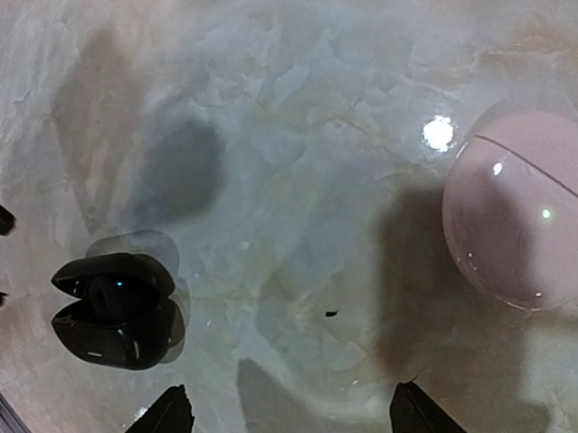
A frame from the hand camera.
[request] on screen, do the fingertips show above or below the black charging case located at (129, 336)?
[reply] below
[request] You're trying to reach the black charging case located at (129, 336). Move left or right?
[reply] left
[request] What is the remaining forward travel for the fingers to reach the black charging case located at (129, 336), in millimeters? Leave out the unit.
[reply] 27
